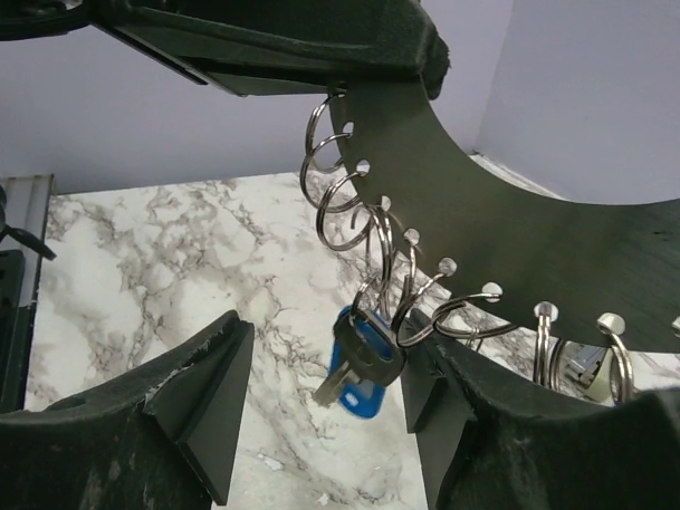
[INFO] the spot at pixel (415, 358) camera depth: 11 cm
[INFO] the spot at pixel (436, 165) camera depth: 10 cm
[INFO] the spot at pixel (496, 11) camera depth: 75 cm
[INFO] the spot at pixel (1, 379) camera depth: 32 cm
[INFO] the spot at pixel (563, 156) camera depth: 72 cm
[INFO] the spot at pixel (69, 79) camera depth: 55 cm
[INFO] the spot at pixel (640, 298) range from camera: 8 cm
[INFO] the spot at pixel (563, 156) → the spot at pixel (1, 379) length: 78 cm
